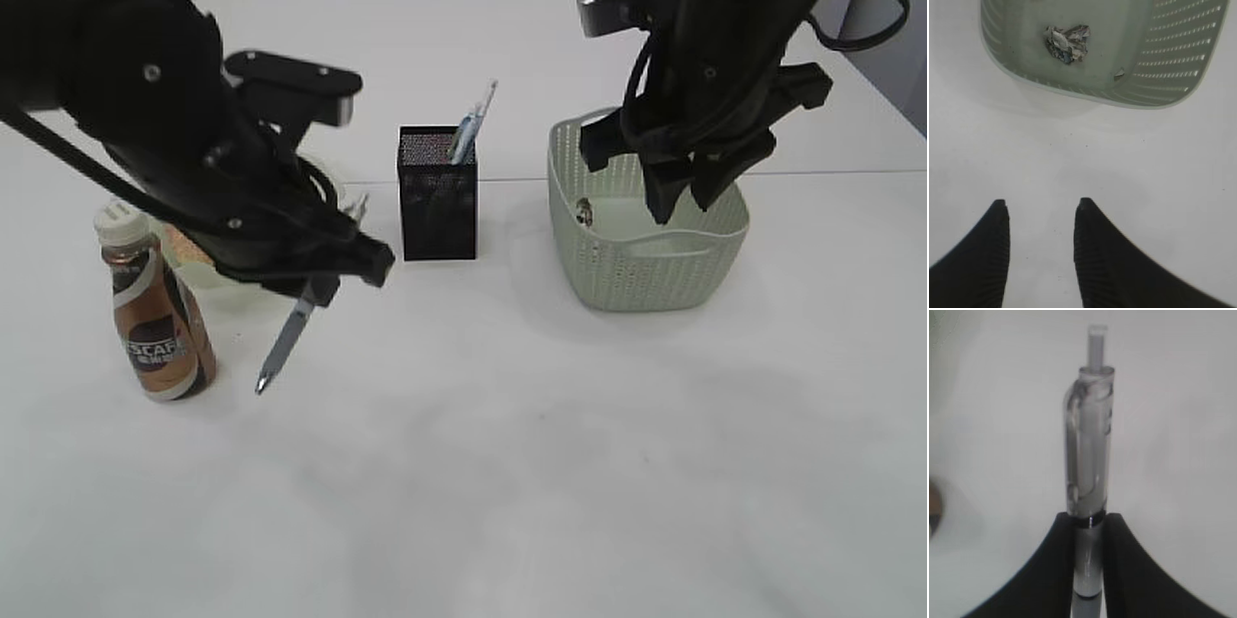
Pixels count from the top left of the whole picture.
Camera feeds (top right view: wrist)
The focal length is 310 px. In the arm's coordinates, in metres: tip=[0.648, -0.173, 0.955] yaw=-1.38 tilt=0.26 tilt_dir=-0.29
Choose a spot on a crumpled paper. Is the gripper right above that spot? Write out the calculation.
Crumpled paper: pixel (1065, 40)
Where the gripper would land: (1014, 135)
Offset right in the image ≈ 0.039 m
Offset up in the image ≈ 0.078 m
Image right, in the arm's axes = (cos(yaw), sin(yaw)) = (cos(-1.38), sin(-1.38)) = (0.190, -0.982)
Image up, in the arm's axes = (-sin(yaw), cos(yaw)) = (0.982, 0.190)
Move = offset right · image right + offset up · image up = 0.039 · (0.190, -0.982) + 0.078 · (0.982, 0.190) = (0.084, -0.023) m
Target = tip + move = (0.648, -0.173) + (0.084, -0.023) = (0.732, -0.196) m
Distance to move = √(0.084² + (-0.023)²) = 0.087 m
Lined up (within 0.02 m)? 0.087 ≥ 0.02, so no
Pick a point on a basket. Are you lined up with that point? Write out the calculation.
Basket: pixel (1171, 71)
Where the gripper would land: (1014, 135)
Offset right in the image ≈ 0.114 m
Offset up in the image ≈ 0.053 m
Image right, in the arm's axes = (cos(yaw), sin(yaw)) = (cos(-1.38), sin(-1.38)) = (0.190, -0.982)
Image up, in the arm's axes = (-sin(yaw), cos(yaw)) = (0.982, 0.190)
Move = offset right · image right + offset up · image up = 0.114 · (0.190, -0.982) + 0.053 · (0.982, 0.190) = (0.074, -0.102) m
Target = tip + move = (0.648, -0.173) + (0.074, -0.102) = (0.722, -0.275) m
Distance to move = √(0.074² + (-0.102)²) = 0.126 m
Lined up (within 0.02 m)? 0.126 ≥ 0.02, so no
